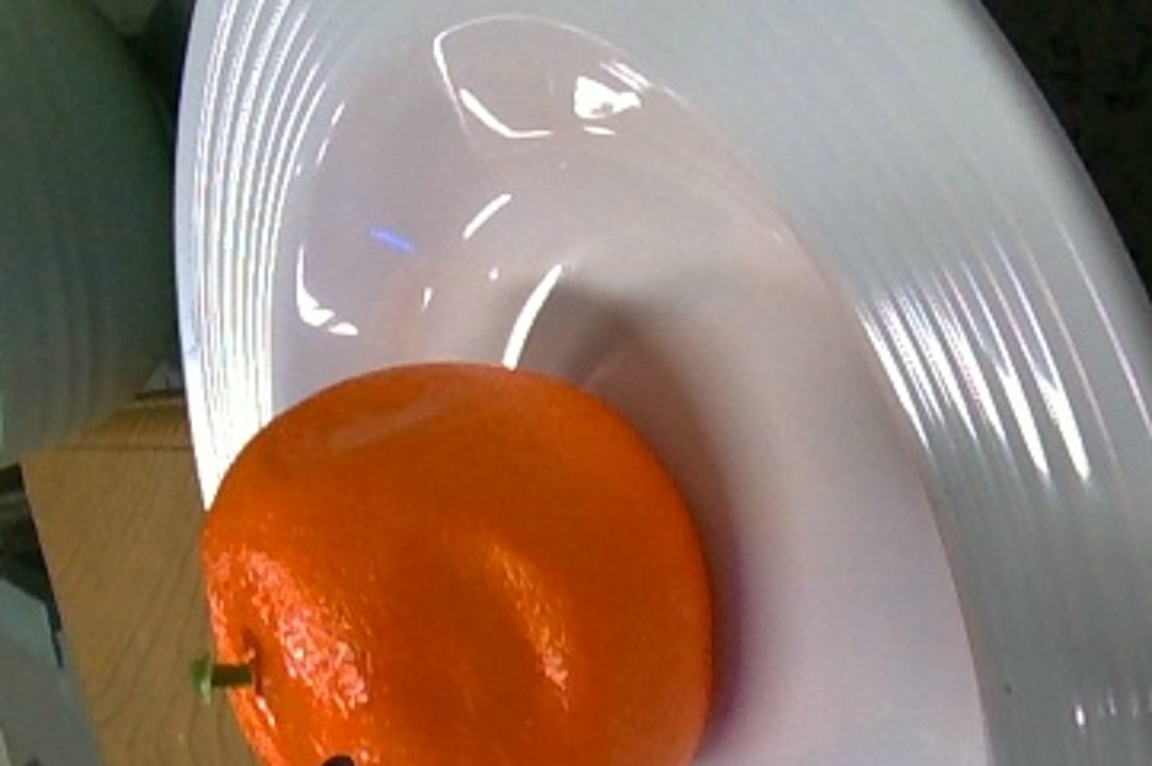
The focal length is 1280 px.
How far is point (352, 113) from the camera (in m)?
0.19
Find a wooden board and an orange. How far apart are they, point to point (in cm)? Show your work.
Wooden board: pixel (110, 493), depth ≈ 40.8 cm
Orange: pixel (457, 595), depth ≈ 15.0 cm
Difference across the image ≈ 17.4 cm
Depth difference = 40.8 − 15.0 = 25.8 cm
Straight-line distance = √(difference across the image² + depth difference²) = √(17.4² + 25.8²) = 31.1 cm
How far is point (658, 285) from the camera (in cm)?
16.8
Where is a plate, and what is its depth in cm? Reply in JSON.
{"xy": [585, 84], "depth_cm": 15.0}
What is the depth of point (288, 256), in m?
0.21
